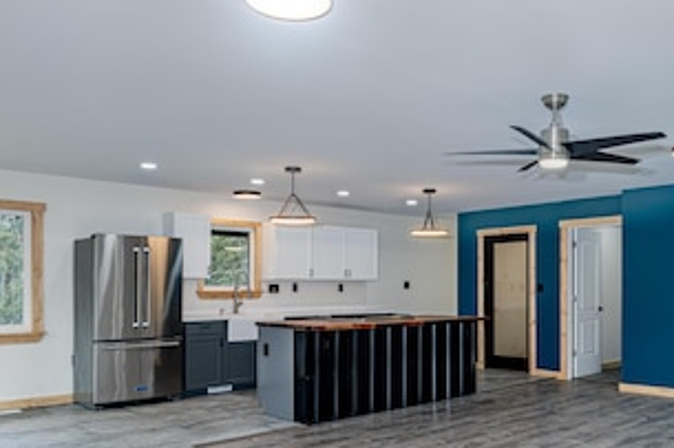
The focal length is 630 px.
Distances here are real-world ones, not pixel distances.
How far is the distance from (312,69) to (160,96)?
115 cm

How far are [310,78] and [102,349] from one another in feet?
14.2

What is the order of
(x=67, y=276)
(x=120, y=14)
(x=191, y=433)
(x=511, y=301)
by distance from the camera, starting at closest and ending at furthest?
(x=120, y=14), (x=191, y=433), (x=67, y=276), (x=511, y=301)

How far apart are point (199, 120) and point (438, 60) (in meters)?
2.01

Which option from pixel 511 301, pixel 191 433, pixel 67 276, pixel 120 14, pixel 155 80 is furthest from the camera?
pixel 511 301

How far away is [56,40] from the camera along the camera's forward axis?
3.34 meters

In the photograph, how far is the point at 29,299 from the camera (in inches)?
275

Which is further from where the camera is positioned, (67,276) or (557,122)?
(67,276)

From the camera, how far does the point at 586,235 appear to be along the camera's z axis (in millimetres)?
8554

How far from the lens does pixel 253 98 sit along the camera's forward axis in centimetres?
414

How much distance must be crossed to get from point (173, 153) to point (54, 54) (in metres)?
2.37

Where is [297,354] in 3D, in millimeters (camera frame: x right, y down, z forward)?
(-355, 1242, 5849)

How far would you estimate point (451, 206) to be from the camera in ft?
30.0

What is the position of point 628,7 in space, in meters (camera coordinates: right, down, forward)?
(1.26, -0.92, 2.69)

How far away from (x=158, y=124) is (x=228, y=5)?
2225 mm

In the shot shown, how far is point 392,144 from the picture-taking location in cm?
531

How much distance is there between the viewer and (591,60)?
10.9 feet

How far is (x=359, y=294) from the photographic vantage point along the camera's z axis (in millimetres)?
9731

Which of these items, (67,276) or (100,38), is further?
(67,276)

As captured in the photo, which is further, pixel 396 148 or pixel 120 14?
pixel 396 148

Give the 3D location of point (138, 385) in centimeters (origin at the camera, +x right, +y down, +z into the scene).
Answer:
(-211, 177, 685)

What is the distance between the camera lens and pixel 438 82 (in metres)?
3.74

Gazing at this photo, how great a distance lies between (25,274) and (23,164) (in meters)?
1.21
